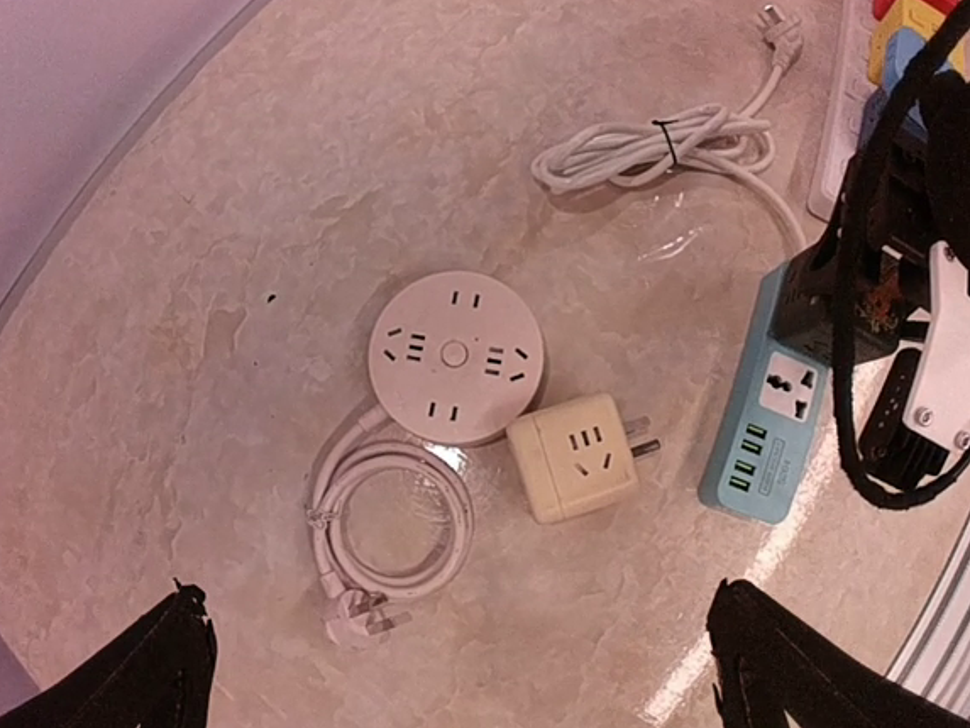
> From the camera's point of view, which way should the gripper move to reach the teal power strip, left or right?
Right.
> Is the beige cube adapter inside a full-height crop that spans from the image's right edge to the gripper?
Yes.
> If an outpainting tool extended the scene outward past the beige cube adapter, away from the teal power strip, which border would grow, left or right?
Left.
